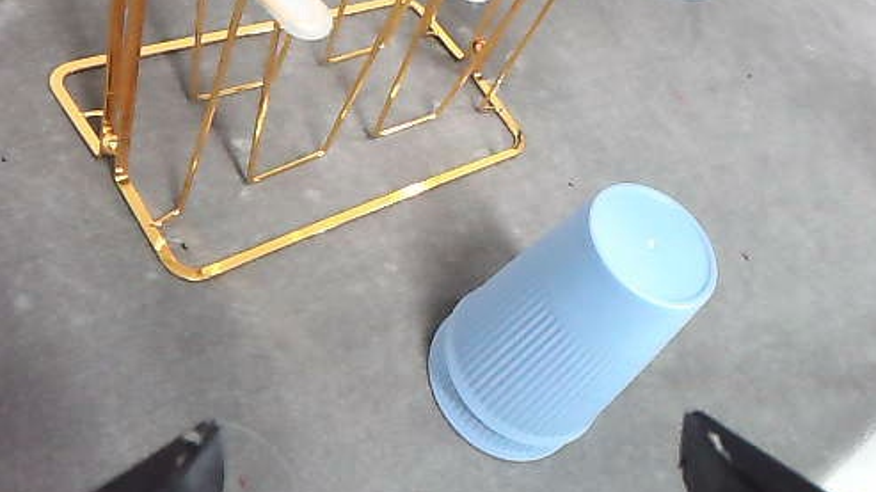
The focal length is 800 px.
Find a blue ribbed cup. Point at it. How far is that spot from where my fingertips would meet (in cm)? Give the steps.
Where the fingertips would meet: at (460, 441), depth ≈ 12.3 cm
Blue ribbed cup: at (537, 349), depth ≈ 32.0 cm
Ahead = object depth - fingertip depth = 32.0 - 12.3 = 19.7 cm
Right of the fingertips ≈ 3.2 cm
Down from the fingertips ≈ 1.0 cm
Total distance = √(ahead² + right² + down²) = √(19.7² + 3.2² + 1.0²) = 20.0 cm
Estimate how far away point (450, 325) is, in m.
0.38
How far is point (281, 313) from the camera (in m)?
0.37
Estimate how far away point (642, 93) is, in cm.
57.5
